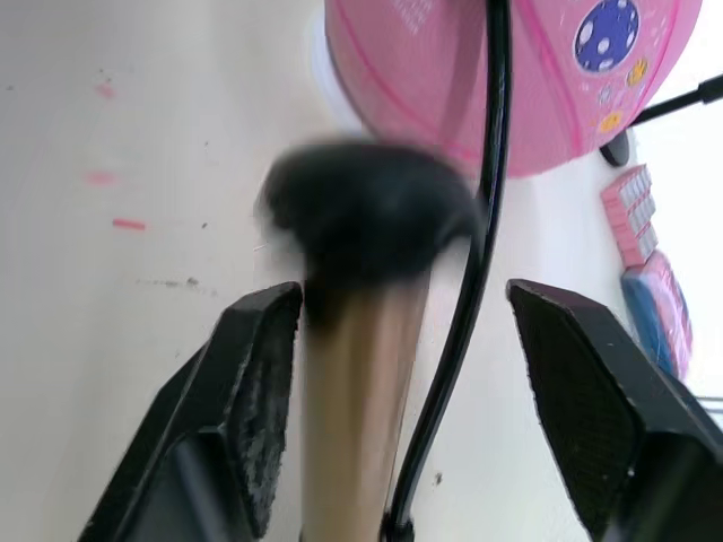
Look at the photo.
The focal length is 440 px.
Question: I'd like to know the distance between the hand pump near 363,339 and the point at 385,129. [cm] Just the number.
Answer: 15.7

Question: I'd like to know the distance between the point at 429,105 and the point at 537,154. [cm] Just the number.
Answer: 5.7

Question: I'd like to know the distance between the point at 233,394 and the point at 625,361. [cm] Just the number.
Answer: 5.7

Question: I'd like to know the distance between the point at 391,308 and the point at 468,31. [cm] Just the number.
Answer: 12.9

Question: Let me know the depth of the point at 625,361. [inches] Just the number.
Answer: 2.5

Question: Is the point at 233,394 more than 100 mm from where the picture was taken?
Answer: No

